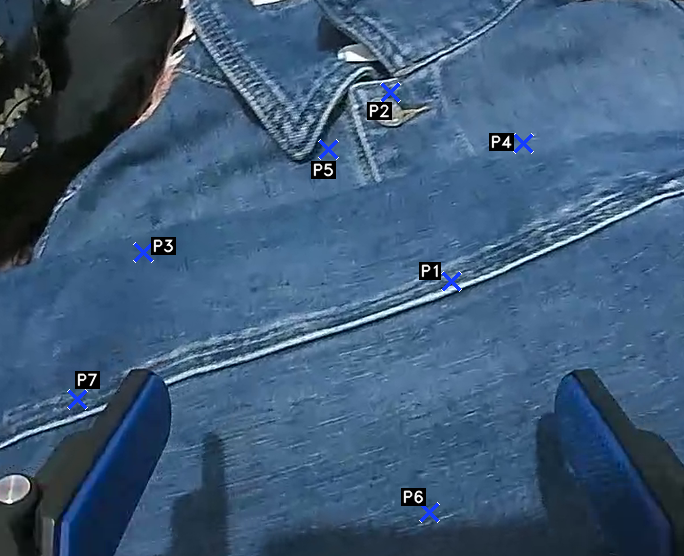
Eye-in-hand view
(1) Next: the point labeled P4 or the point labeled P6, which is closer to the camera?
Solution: point labeled P6
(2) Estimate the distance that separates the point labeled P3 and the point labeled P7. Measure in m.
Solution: 0.066
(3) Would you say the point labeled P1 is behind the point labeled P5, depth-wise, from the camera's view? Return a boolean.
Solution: False
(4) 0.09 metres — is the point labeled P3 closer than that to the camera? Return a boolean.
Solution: False
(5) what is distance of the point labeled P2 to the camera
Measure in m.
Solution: 0.229
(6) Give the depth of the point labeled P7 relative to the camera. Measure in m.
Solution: 0.178
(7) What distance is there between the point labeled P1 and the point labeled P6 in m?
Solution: 0.073
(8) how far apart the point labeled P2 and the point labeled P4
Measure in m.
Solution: 0.063
